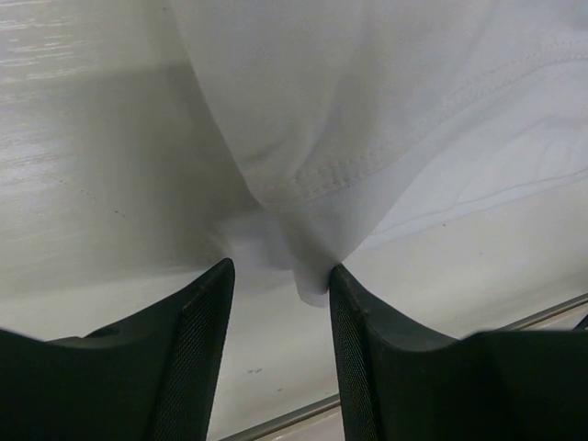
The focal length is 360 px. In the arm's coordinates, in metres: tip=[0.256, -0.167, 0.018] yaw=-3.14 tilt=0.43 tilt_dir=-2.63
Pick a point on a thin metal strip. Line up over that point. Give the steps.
Thin metal strip: at (277, 424)
Where the gripper would land: (273, 252)
Offset right in the picture ≈ -0.001 m
Offset up in the picture ≈ -0.190 m
Picture right, in the arm's axes = (cos(yaw), sin(yaw)) = (cos(-3.14), sin(-3.14)) = (-1.000, -0.002)
Picture up, in the arm's axes = (-sin(yaw), cos(yaw)) = (0.002, -1.000)
Move = offset right × picture right + offset up × picture up = -0.001 × (-1.000, -0.002) + (-0.190) × (0.002, -1.000) = (0.001, 0.190) m
Goal = tip + move = (0.256, -0.167) + (0.001, 0.190) = (0.257, 0.023) m
Length of the move = √(0.001² + 0.190²) = 0.190 m
Lined up before the move (within 0.02 m)? 0.190 ≥ 0.02, so no
